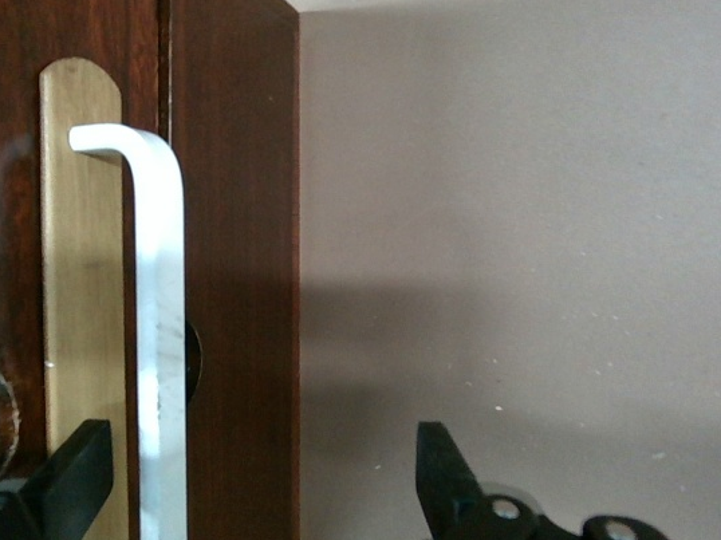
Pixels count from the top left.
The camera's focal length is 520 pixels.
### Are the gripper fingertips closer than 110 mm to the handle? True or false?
True

